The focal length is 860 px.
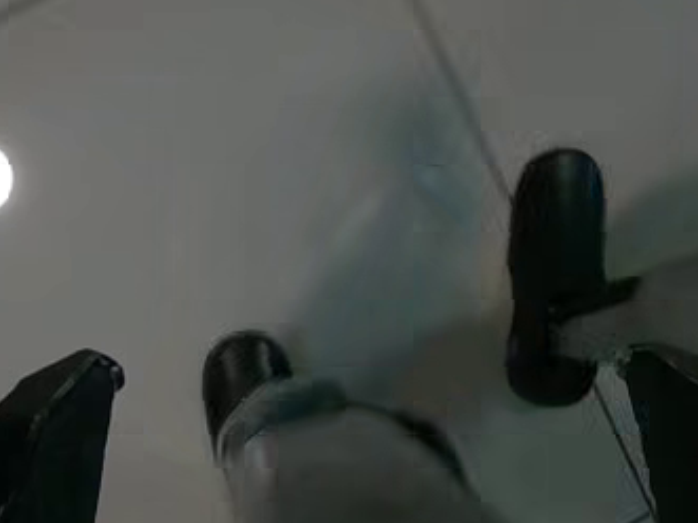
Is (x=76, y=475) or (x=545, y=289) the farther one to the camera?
(x=545, y=289)

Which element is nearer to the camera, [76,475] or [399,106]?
[76,475]

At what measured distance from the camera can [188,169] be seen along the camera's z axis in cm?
55.2

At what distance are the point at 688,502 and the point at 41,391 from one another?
0.245 ft

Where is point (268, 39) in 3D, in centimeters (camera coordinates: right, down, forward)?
(-5.2, -14.4, 55.3)

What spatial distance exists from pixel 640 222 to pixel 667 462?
20.43 inches

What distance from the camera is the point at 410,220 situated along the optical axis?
578mm

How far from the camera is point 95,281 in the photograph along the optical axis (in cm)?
54.9

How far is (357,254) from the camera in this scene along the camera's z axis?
57.6cm

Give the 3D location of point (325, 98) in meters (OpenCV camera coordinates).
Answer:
(-0.016, -0.107, 0.561)

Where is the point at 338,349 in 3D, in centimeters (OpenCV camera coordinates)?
(-0.8, 5.9, 57.9)

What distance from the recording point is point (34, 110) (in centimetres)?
53.5

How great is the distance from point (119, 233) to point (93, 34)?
0.417 ft

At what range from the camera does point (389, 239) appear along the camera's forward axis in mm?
577

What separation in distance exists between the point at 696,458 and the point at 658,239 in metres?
0.533

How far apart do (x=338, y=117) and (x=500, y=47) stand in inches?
4.59

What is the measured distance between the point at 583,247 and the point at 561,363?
0.255 ft

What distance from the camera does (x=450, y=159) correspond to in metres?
0.578

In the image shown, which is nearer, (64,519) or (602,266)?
(64,519)

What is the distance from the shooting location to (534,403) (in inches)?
23.62

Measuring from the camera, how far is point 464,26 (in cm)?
57.0
